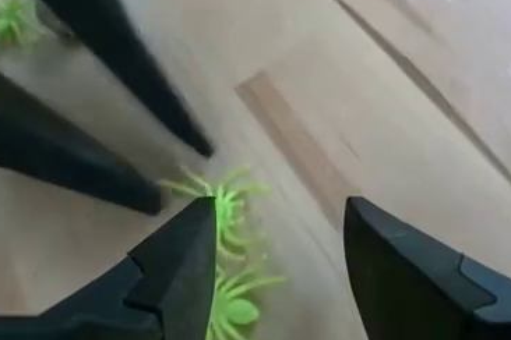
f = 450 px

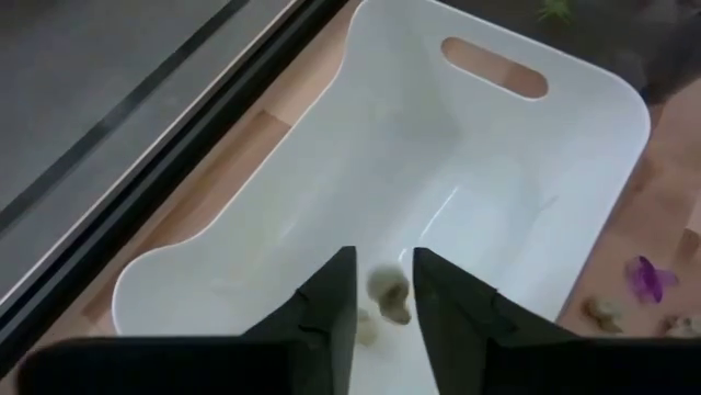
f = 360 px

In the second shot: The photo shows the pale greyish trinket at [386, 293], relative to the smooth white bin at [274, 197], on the right.
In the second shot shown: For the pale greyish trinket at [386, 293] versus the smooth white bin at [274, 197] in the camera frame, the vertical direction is down.
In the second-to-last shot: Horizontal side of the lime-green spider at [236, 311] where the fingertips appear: right
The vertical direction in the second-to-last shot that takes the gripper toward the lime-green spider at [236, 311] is down.
